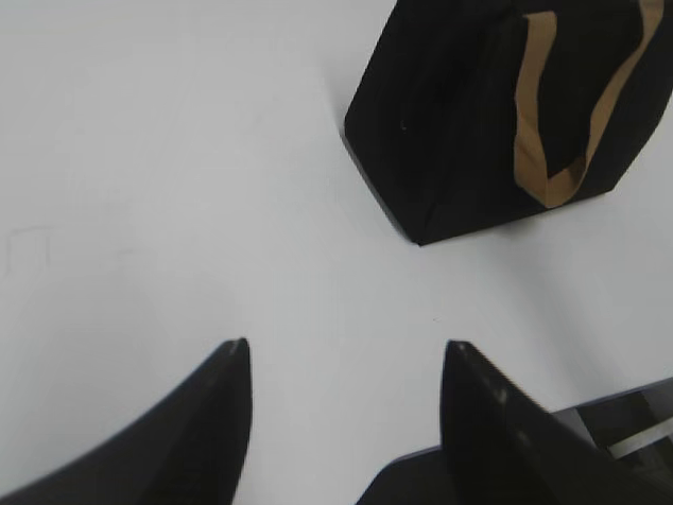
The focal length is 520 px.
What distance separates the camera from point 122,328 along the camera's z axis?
0.375 metres

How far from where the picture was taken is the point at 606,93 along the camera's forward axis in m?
0.382

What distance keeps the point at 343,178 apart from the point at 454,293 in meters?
0.152

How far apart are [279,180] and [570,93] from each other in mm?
251

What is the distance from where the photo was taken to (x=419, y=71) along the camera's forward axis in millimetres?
381

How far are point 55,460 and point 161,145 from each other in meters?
0.279

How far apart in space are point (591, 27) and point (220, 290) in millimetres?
316

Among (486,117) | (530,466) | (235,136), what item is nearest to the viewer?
(530,466)

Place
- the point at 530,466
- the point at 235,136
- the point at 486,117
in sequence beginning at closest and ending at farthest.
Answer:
the point at 530,466
the point at 486,117
the point at 235,136

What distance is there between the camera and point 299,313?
1.338 ft

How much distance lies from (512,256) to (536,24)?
21.5 centimetres

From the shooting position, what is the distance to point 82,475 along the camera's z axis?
6.8 centimetres

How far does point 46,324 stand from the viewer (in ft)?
1.216

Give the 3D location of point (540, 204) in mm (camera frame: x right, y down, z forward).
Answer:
(189, -45, 482)

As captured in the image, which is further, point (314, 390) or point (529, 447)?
point (314, 390)

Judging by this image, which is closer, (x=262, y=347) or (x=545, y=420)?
(x=545, y=420)

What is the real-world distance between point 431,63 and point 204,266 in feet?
0.753

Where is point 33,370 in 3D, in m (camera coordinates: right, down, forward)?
(-0.199, 0.078, 0.349)

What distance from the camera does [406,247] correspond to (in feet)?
1.514

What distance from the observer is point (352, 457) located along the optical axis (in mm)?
357

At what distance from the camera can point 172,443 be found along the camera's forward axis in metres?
0.077

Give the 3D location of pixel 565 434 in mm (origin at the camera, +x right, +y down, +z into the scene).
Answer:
(35, 28, 81)
